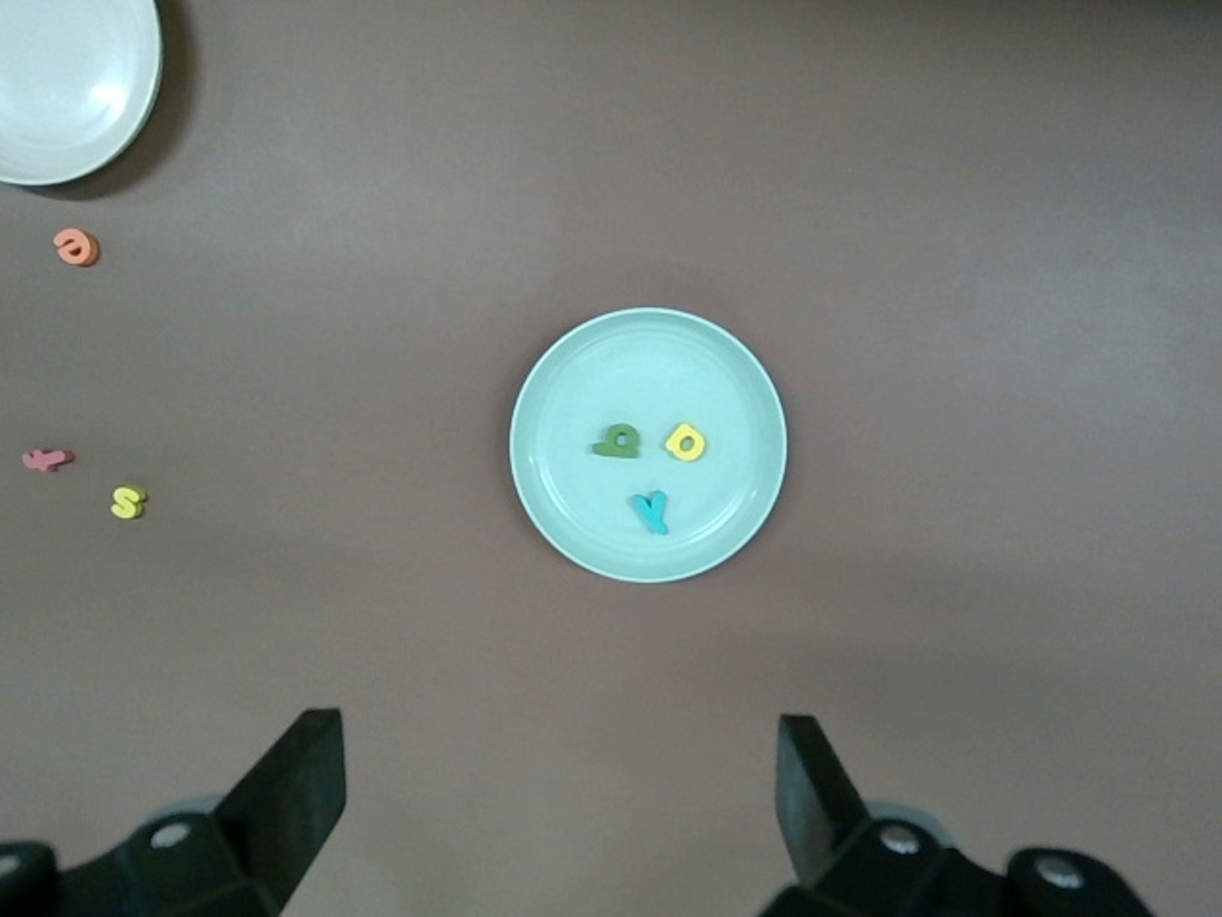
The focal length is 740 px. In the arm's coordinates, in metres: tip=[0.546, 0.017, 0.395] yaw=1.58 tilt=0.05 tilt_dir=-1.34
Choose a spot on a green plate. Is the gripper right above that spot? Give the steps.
Green plate: pixel (652, 362)
Where the gripper would land: (619, 475)
Offset right in the picture ≈ 0.024 m
Offset up in the picture ≈ 0.084 m
Picture right, in the arm's axes = (cos(yaw), sin(yaw)) = (cos(1.58), sin(1.58)) = (-0.009, 1.000)
Picture up, in the arm's axes = (-sin(yaw), cos(yaw)) = (-1.000, -0.009)
Move = offset right × picture right + offset up × picture up = 0.024 × (-0.009, 1.000) + 0.084 × (-1.000, -0.009) = (-0.084, 0.023) m
Target = tip + move = (0.546, 0.017) + (-0.084, 0.023) = (0.462, 0.040) m
Length of the move = √((-0.084)² + 0.023²) = 0.087 m
Lined up (within 0.02 m)? 0.087 ≥ 0.02, so no
